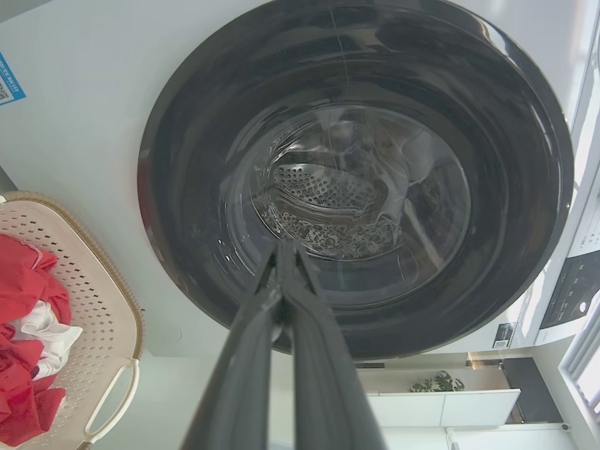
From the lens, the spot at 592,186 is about 38.2cm away.
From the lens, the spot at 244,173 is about 37.8cm away.
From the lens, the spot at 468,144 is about 31.1cm away.
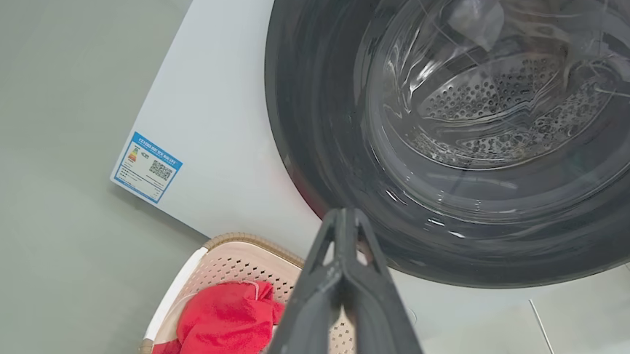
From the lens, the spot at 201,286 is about 49.3cm away.
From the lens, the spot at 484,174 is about 44.3cm away.
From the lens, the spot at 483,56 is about 36.7cm away.
